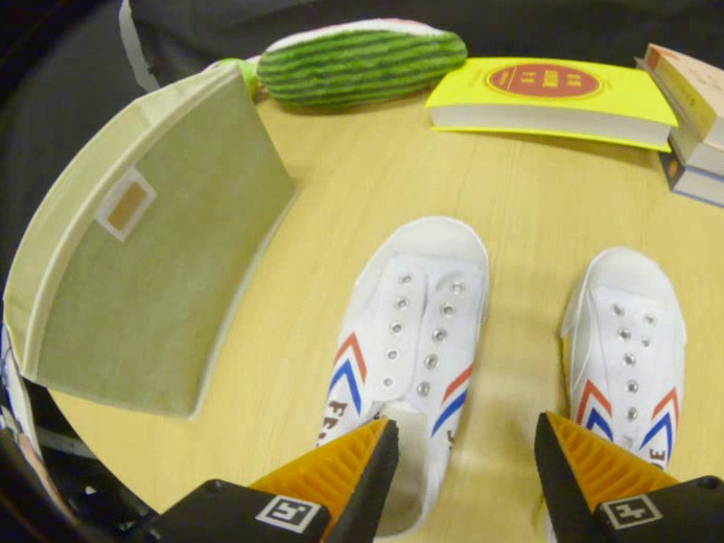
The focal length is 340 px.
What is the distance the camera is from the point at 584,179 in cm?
27.0

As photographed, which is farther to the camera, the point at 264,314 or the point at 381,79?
the point at 381,79

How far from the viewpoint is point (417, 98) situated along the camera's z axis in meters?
0.41

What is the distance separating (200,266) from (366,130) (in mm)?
271

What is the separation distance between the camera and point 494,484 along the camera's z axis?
15.4 cm

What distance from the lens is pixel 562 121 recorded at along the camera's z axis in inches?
10.73

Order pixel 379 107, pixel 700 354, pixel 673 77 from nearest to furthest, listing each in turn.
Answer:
pixel 700 354
pixel 673 77
pixel 379 107

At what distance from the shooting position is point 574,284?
21.4cm

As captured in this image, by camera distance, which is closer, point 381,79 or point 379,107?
point 381,79

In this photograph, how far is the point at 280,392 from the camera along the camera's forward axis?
0.745ft

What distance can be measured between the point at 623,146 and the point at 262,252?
418 millimetres

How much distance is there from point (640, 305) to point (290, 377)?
245 mm

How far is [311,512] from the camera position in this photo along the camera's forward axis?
67 millimetres

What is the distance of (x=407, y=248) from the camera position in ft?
0.77

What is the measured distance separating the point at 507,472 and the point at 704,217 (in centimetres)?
34.4

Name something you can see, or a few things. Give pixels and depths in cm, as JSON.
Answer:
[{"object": "tabletop", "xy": [517, 211], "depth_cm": 26.5}]

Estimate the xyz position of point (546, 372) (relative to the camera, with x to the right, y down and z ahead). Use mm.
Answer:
(117, 76, 185)

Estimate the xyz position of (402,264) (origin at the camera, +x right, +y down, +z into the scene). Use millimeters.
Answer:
(27, -5, 226)
